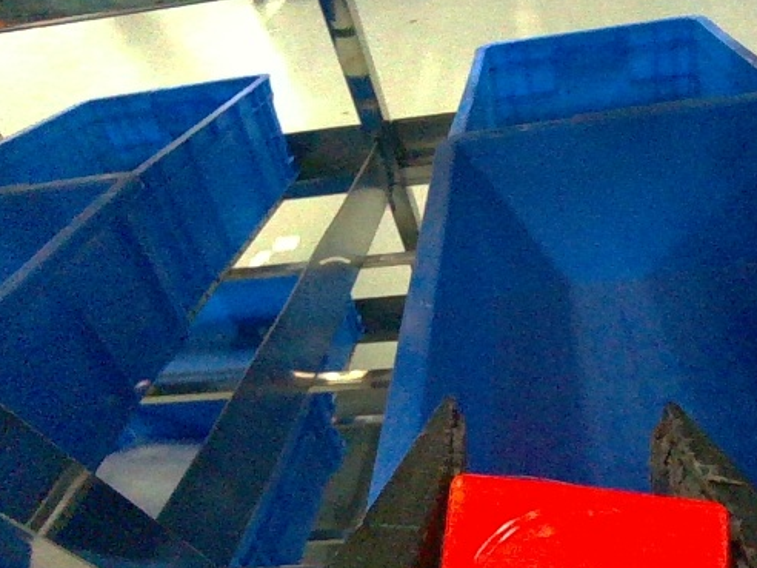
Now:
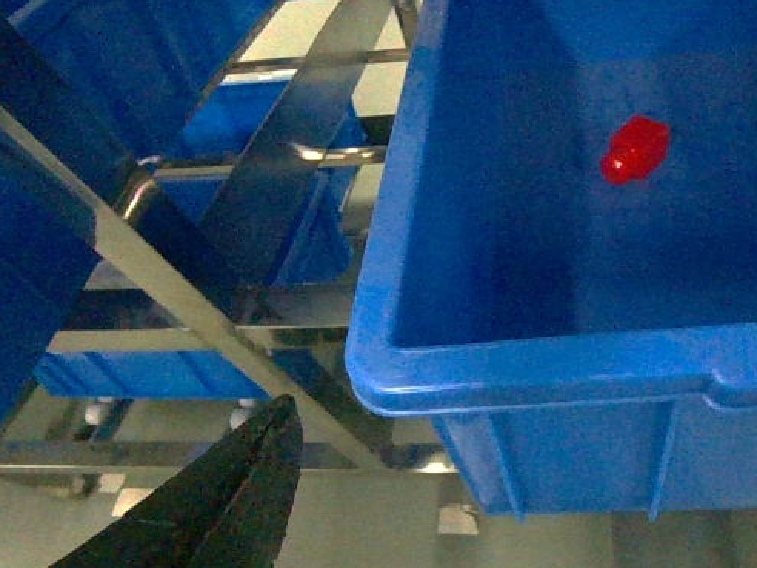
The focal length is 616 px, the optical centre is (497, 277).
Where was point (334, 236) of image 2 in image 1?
[326, 434]
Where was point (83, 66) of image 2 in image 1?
[64, 325]
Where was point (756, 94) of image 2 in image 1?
[755, 318]
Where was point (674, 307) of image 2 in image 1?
out of view
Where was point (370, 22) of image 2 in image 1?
[366, 222]
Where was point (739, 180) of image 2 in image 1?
[748, 424]
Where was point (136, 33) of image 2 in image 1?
[125, 275]
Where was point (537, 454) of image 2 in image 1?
out of view
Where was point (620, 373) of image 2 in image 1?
out of view
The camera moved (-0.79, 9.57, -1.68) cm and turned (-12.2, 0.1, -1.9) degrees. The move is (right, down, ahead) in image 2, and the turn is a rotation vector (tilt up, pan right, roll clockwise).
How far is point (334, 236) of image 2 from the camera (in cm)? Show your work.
Same point in image 1: (326, 434)
Lens distortion: small
With the camera's turn undone = (326, 434) rotated by (12.2, -0.1, 1.9) degrees = (327, 294)
Disparity in y = 294 - 236 = 58 px
Pixels from centre = 294 - 277 = 17 px
Depth = (focal length · move down - pixels from centre · move ahead) / disparity = (616 · 9.57 - 17 · (-1.68)) / 58 = (5895.12 - (-28.56)) / 58 = 5923.68 / 58 = 102.1 cm
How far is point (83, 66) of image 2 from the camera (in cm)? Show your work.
Same point in image 1: (64, 325)
Lens distortion: small
With the camera's turn undone = (64, 325) rotated by (12.2, -0.1, 1.9) degrees = (59, 179)
Disparity in y = 179 - 66 = 113 px
Pixels from centre = 179 - 277 = -98 px
Depth = (focal length · move down - pixels from centre · move ahead) / disparity = (616 · 9.57 - (-98) · (-1.68)) / 113 = (5895.12 - 164.64) / 113 = 5730.48 / 113 = 50.7 cm
